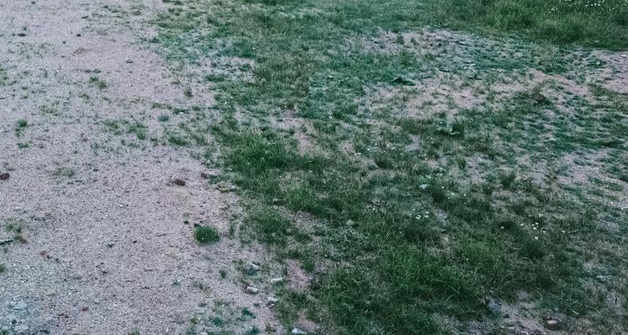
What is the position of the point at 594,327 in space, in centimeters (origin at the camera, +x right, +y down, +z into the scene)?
(207, 120, 636)

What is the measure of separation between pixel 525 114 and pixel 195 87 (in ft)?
14.2

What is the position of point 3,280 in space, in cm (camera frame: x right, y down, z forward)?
(-249, 92, 584)

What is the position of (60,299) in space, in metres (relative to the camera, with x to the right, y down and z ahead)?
(-1.98, 1.04, 5.75)

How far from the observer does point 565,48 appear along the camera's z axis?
528 inches

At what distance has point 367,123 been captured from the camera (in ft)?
31.9

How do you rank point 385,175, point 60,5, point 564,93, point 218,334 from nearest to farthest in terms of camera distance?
point 218,334, point 385,175, point 564,93, point 60,5

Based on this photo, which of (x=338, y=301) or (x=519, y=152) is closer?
(x=338, y=301)

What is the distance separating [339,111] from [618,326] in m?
4.50

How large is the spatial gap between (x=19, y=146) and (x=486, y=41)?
8.42 meters

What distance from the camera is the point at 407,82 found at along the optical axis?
37.0 ft

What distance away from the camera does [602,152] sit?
9.58 m

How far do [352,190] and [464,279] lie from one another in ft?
5.62

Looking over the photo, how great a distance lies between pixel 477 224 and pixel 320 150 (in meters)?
2.00

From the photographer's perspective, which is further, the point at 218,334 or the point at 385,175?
the point at 385,175

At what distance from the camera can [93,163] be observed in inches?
314

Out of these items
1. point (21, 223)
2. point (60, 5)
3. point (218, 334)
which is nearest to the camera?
point (218, 334)

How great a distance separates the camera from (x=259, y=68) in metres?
11.2

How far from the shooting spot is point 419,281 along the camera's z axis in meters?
6.58

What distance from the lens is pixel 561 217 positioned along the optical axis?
7937 millimetres

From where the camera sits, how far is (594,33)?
1399 cm

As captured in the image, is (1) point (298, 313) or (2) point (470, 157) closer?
(1) point (298, 313)

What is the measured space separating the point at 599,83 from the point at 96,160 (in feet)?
24.8
